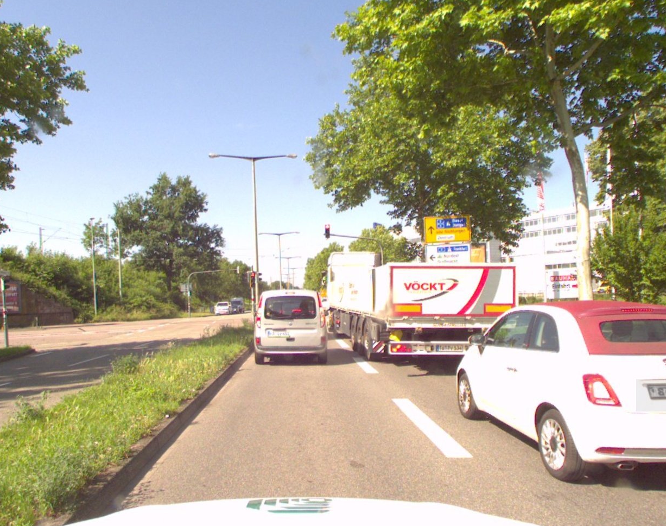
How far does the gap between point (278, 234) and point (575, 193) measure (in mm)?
56545

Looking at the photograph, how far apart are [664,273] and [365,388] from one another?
19089mm

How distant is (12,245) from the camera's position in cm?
4831

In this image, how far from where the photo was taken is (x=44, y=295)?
46203mm

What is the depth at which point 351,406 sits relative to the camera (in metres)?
7.42

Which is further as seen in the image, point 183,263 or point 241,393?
point 183,263

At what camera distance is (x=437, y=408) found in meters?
7.23

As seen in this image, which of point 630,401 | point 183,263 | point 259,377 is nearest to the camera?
point 630,401

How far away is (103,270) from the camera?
201ft

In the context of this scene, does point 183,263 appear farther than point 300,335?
Yes

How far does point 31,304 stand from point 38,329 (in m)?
8.59

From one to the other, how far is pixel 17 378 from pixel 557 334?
11.8 m

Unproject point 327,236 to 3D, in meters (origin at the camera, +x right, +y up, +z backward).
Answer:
(-0.59, 1.52, -31.83)

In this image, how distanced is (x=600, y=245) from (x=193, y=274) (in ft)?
194

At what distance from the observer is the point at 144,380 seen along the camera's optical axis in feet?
26.8

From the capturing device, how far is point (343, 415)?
22.2 feet

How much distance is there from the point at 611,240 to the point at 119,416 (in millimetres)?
22445

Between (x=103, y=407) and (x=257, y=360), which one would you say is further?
(x=257, y=360)

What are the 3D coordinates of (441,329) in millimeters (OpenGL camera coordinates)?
(2518, -1616, -13032)

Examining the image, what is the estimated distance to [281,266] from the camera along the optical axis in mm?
67601

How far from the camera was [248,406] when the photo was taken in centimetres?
743

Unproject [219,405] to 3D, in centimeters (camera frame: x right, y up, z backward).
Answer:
(-168, -203, -731)

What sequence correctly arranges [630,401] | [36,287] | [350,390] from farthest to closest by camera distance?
[36,287] → [350,390] → [630,401]
